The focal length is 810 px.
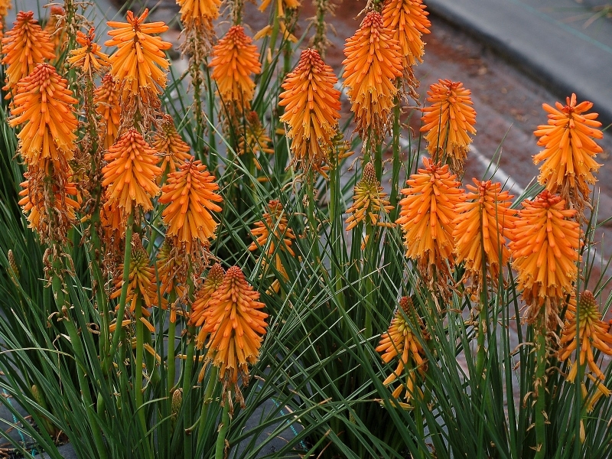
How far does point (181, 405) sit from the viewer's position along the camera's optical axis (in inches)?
99.0

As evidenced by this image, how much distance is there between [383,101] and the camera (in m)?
2.65

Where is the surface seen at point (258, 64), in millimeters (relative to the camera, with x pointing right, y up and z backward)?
(-229, 802, -3938)

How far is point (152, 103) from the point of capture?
245 cm

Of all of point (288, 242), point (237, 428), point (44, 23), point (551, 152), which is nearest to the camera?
point (551, 152)

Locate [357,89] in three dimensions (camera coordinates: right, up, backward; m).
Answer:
(0.17, 0.46, -2.67)

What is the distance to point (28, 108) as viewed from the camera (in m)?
2.20

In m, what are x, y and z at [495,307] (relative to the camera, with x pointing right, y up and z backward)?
(0.61, -0.25, -2.62)

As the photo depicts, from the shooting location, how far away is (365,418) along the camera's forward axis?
301 centimetres

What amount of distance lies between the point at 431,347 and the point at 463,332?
0.14m

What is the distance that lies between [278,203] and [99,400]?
3.27ft

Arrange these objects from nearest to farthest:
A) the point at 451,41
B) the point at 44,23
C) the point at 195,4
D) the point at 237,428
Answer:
the point at 237,428 < the point at 195,4 < the point at 44,23 < the point at 451,41

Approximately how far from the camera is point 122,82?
2.42m

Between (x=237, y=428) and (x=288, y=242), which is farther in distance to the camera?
(x=288, y=242)

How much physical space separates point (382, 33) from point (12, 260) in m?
1.57

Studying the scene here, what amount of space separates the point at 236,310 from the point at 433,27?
825 centimetres

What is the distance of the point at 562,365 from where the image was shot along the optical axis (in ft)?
9.60

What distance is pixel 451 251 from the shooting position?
7.49 ft

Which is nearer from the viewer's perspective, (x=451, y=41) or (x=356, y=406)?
(x=356, y=406)

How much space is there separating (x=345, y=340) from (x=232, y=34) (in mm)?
1592

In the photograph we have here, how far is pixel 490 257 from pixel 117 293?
1089 millimetres

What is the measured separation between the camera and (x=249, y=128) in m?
4.05

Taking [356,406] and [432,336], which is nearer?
[432,336]
